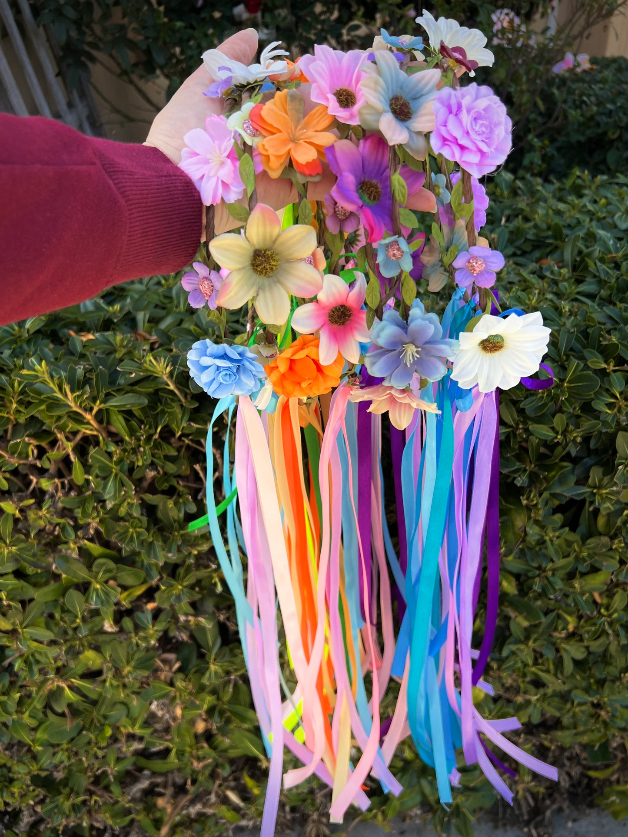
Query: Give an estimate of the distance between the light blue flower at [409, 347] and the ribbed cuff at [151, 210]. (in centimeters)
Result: Approx. 20.1 cm
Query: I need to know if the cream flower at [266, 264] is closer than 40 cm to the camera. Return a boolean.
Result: False
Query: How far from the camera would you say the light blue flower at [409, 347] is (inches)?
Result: Approx. 23.0 in
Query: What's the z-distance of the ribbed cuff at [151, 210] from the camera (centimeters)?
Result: Approx. 61.3 cm
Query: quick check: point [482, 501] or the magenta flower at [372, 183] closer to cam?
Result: The magenta flower at [372, 183]
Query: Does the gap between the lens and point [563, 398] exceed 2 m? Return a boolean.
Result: False
